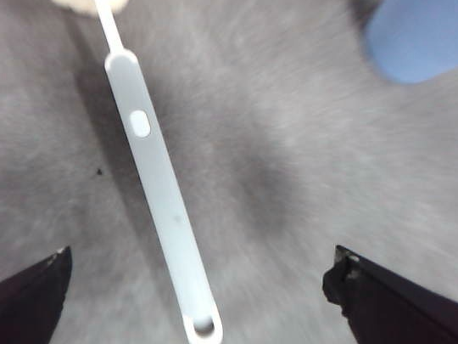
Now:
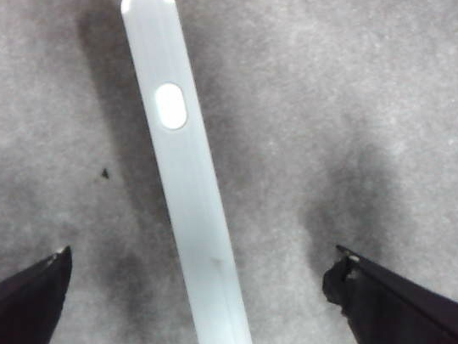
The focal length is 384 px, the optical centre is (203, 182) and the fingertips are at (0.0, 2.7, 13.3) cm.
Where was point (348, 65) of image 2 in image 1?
[253, 92]
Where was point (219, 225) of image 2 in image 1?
[176, 194]
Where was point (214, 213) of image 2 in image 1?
[173, 189]
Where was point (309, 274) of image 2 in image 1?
[239, 228]
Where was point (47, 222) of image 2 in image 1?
[63, 206]
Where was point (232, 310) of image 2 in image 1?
[189, 250]
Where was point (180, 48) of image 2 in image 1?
[143, 88]
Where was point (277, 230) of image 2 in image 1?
[216, 200]
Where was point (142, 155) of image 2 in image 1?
[123, 158]
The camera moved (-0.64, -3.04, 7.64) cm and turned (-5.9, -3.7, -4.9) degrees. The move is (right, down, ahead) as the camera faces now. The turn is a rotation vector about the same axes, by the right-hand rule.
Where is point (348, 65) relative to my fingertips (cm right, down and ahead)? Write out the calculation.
Match in image 1: (253, 92)
Lens distortion: small
With the camera's turn undone = (253, 92) rotated by (5.9, 3.7, 4.9) degrees = (290, 54)
Shift in x = 290 - 348 = -58 px
Pixels from centre = 290 - 203 = 87 px
Depth = (focal length × move right - pixels from centre × move ahead) / shift = (384 × (-0.64) - 87 × 7.64) / (-58) = (-245.76 - 664.68) / (-58) = -910.44 / (-58) = 15.7 cm
Right of the camera = (x - centre x) × depth / focal length = (348 - 203) × 15.7 / 384 = 5.9 cm
Down from the camera = (y - centre y) × depth / focal length = (65 - 182) × 15.7 / 384 = -4.8 cm
Offset = (right, down, depth) - fingertips = (5.9, -4.8, 15.7) - (0.0, 2.7, 13.3) = (5.9, -7.5, 2.4) cm
Between the fingers? no
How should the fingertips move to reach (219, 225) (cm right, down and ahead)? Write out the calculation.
Match in image 1: (176, 194)
Lens distortion: small
With the camera's turn undone = (176, 194) rotated by (5.9, 3.7, 4.9) degrees = (202, 153)
Shift in y = 153 - 225 = -72 px
Pixels from centre = 153 - 182 = -29 px
Depth = (focal length × move down - pixels from centre × move ahead) / shift = (384 × (-3.04) - (-29) × 7.64) / (-72) = (-1167.36 - (-221.56)) / (-72) = -945.8 / (-72) = 13.1 cm
Right of the camera = (x - centre x) × depth / focal length = (219 - 203) × 13.1 / 384 = 0.5 cm
Down from the camera = (y - centre y) × depth / focal length = (225 - 182) × 13.1 / 384 = 1.5 cm
Offset = (right, down, depth) - fingertips = (0.5, 1.5, 13.1) - (0.0, 2.7, 13.3) = (0.5, -1.2, -0.2) cm
Between the fingers? maybe
